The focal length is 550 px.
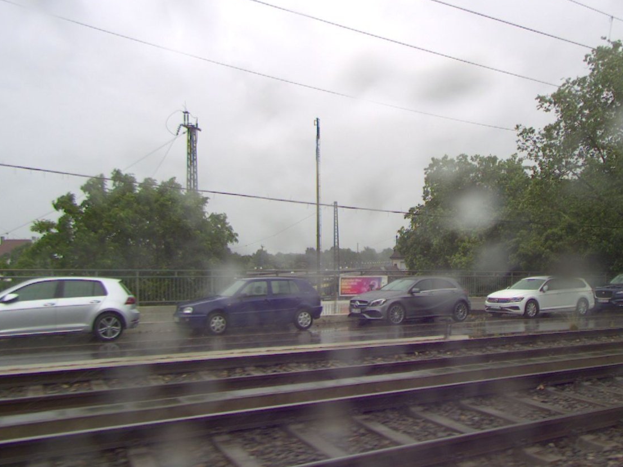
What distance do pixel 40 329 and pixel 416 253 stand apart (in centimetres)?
5603

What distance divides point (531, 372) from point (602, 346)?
8.19 feet

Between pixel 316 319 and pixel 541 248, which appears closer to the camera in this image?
pixel 316 319

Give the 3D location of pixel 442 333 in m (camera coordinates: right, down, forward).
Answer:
(2.56, 1.88, 10.54)

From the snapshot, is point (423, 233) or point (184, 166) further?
point (423, 233)

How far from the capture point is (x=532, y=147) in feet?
123

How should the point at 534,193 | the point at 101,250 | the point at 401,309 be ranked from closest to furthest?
the point at 401,309 < the point at 101,250 < the point at 534,193

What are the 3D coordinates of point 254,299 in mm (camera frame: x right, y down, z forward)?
(-1491, 1666, 14675)

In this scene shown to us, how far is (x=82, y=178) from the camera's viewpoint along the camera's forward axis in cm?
2401

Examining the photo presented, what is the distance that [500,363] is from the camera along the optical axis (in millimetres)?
7085

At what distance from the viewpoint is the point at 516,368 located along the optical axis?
7177mm

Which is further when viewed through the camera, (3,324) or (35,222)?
(35,222)

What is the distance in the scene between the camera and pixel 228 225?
2643 cm

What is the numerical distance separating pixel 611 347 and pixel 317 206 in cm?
6350

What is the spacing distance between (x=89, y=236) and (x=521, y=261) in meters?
22.5

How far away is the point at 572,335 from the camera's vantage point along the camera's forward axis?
11026mm

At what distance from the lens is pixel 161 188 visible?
1054 inches

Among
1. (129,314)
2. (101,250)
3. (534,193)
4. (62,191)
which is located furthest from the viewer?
(534,193)

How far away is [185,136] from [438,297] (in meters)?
25.0

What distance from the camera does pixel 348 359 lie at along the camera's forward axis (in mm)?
8237

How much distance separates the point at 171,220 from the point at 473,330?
51.2 feet

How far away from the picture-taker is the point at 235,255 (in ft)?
91.3

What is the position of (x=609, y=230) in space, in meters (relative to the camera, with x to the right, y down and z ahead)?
(19.29, -0.17, 34.50)
